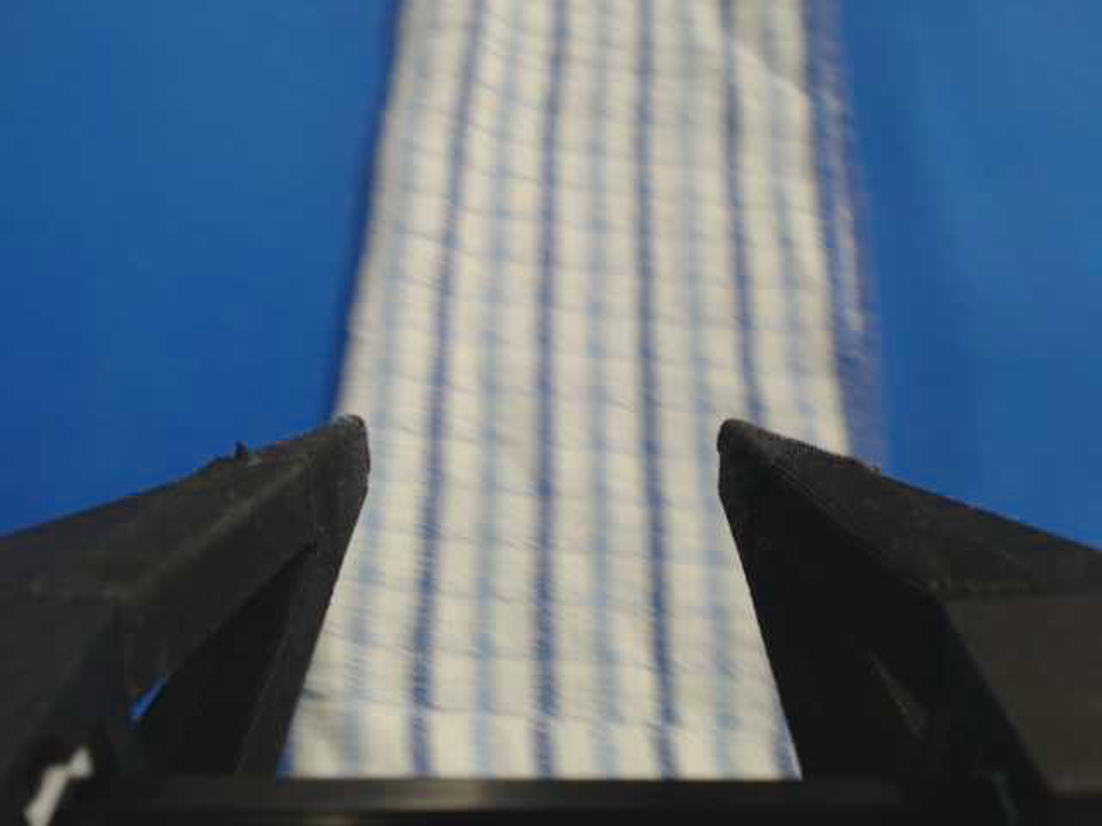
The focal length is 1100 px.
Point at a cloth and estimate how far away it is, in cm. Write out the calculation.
Location: (613, 262)
Edge pixels: (347, 358), (873, 433)
Apparent span = √((873 − 347)² + (433 − 358)²) = 531 px
Real span ≈ 13.6 cm
Distance = focal length × real span ÷ apparent span = 1100 × 13.6 ÷ 531 = 28.2 cm
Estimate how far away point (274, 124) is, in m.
0.306
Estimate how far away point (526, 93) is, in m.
0.322
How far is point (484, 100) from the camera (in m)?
0.319
